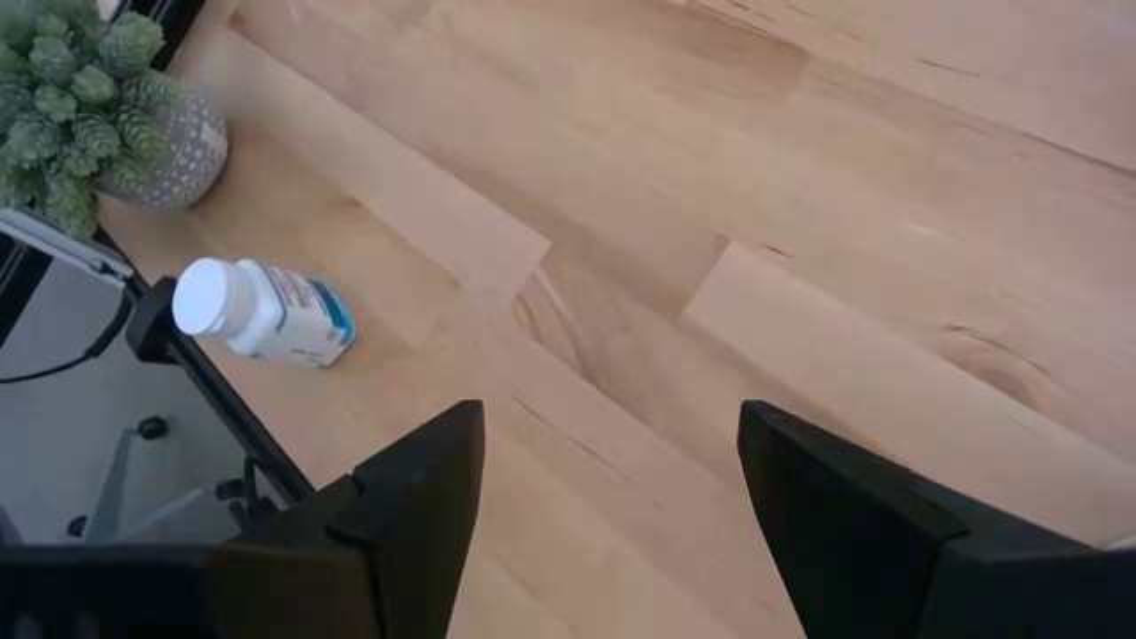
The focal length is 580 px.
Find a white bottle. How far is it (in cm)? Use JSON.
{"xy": [245, 302], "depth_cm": 28.5}
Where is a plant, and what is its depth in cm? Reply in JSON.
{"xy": [84, 96], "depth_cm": 32.7}
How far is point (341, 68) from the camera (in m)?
0.40
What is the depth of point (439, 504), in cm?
7.8
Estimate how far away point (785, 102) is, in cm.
26.7
